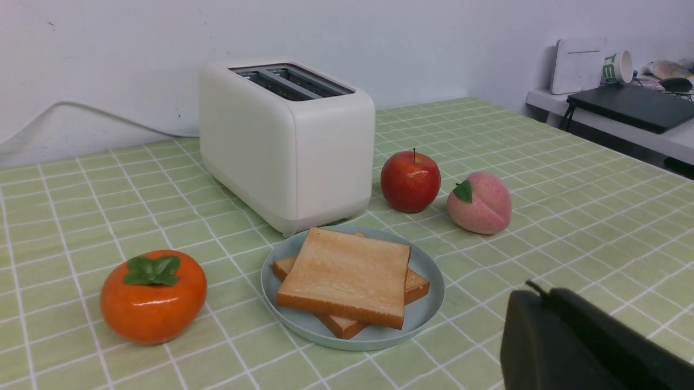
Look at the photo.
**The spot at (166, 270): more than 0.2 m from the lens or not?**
Yes.

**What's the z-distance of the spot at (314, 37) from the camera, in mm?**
880

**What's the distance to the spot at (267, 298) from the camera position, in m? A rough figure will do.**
0.45

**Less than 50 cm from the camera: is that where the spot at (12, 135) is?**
No.

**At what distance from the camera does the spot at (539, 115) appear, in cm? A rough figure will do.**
141

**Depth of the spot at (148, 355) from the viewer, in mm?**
405

